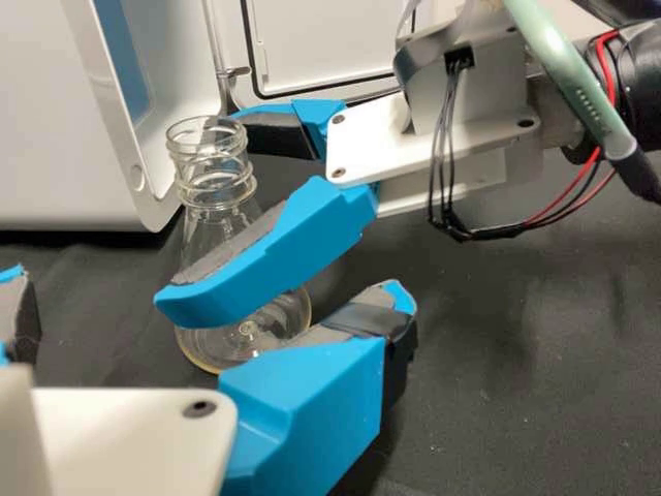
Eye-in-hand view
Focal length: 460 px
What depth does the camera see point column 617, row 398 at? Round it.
25 cm
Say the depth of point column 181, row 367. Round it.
27 cm
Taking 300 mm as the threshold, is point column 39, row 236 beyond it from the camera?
Yes
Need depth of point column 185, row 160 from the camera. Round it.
21 cm
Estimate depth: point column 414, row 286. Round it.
32 cm
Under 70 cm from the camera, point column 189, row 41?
Yes
